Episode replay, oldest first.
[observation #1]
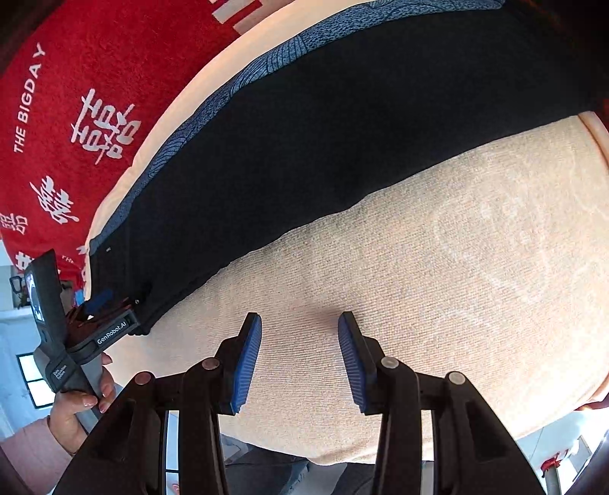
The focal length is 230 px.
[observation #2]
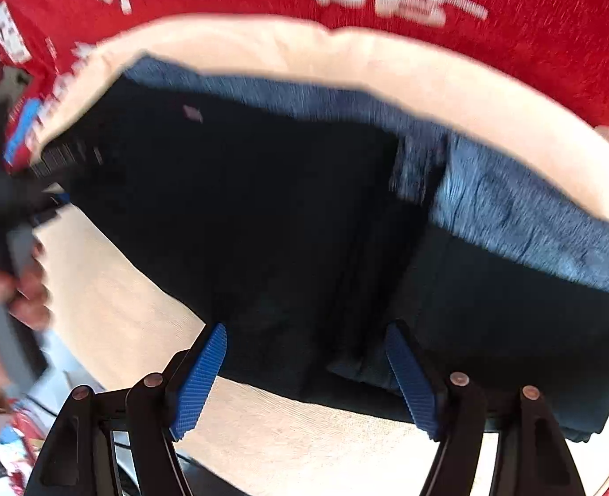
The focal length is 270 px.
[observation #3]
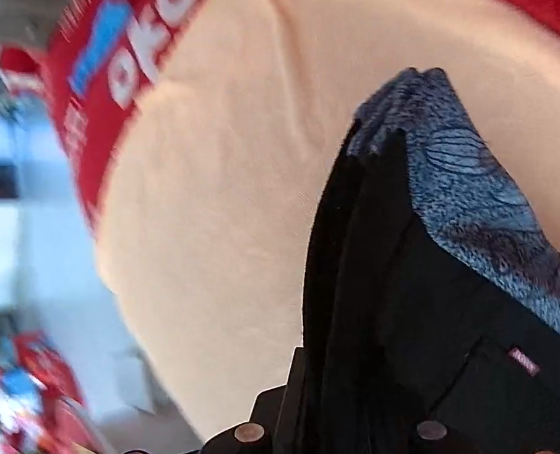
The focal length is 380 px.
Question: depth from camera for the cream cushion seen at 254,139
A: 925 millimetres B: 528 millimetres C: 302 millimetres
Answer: C

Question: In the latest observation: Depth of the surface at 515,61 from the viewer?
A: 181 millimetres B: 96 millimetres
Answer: A

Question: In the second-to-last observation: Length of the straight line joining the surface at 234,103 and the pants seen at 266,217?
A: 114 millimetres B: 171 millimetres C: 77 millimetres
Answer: A

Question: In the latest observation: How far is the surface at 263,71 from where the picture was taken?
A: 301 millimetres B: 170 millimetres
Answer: A

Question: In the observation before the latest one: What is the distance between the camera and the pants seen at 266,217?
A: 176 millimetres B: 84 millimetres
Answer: A

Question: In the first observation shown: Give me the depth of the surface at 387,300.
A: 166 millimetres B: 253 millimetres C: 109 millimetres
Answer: C

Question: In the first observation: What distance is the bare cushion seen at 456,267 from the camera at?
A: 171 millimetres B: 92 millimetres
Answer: B

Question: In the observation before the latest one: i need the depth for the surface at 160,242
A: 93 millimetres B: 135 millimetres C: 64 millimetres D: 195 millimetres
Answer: D

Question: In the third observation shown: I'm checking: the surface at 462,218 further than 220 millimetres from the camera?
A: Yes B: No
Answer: B

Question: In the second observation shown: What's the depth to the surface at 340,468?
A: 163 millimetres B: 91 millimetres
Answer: A

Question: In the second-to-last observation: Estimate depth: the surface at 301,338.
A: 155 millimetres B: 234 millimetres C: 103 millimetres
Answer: A

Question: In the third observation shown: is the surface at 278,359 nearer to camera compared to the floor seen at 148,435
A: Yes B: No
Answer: A

